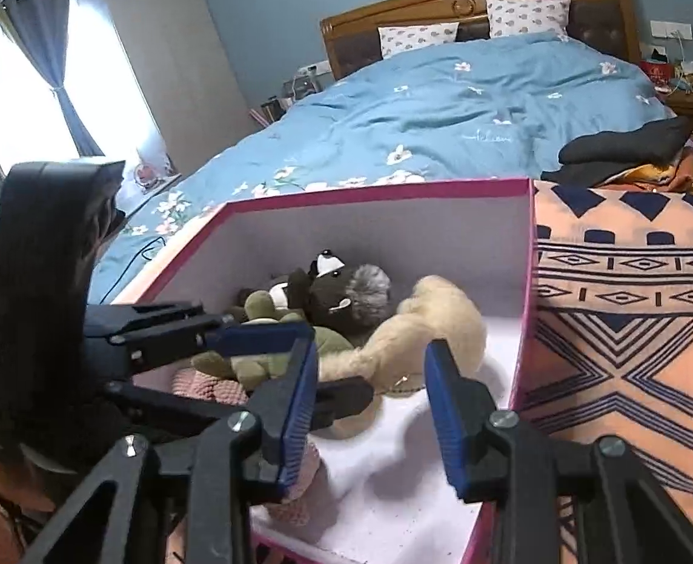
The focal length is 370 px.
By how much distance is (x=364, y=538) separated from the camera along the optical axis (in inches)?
7.41

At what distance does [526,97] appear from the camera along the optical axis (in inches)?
37.93

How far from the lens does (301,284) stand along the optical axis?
0.953 ft

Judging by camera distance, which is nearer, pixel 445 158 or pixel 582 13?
pixel 445 158

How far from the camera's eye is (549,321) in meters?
0.255

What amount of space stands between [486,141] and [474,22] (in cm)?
124.2

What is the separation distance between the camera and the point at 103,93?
1885 millimetres

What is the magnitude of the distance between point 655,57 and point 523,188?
1.971m

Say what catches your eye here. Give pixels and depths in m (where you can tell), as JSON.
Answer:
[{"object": "blue floral duvet", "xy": [475, 120], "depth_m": 0.828}, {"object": "orange blanket", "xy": [687, 361]}]

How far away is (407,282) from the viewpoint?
331 mm

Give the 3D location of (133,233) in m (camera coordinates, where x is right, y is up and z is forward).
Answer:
(-0.710, 0.150, 1.087)

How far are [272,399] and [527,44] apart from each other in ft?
5.380

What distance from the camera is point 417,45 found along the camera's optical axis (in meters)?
1.542

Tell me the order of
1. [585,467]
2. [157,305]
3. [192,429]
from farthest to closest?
[157,305], [192,429], [585,467]

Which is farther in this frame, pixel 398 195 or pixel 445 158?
pixel 445 158

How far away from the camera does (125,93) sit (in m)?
2.001

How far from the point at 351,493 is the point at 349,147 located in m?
0.819

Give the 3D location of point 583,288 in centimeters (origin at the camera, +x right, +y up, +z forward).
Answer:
(19.2, -0.8, 26.0)
